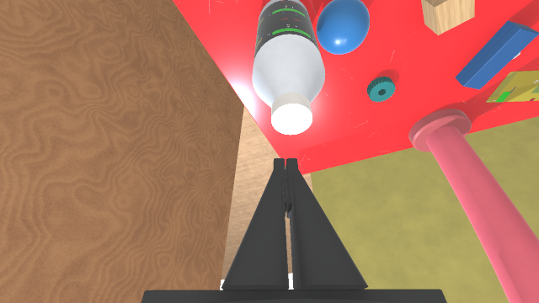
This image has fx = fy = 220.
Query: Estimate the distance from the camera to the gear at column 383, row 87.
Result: 0.325 m
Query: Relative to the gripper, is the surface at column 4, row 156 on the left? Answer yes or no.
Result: yes
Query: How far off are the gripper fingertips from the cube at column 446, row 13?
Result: 0.255 m
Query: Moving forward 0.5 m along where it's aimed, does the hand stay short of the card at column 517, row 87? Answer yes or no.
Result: no
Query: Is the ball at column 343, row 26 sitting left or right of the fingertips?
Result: right
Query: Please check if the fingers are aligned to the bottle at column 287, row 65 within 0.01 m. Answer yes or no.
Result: no
